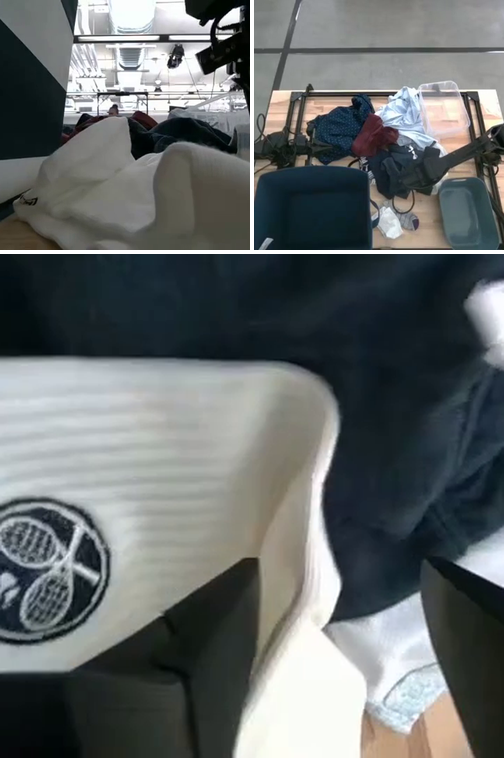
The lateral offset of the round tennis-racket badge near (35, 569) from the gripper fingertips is 80mm to the left.
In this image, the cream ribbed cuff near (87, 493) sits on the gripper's left.
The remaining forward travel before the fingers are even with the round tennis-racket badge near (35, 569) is 7mm.
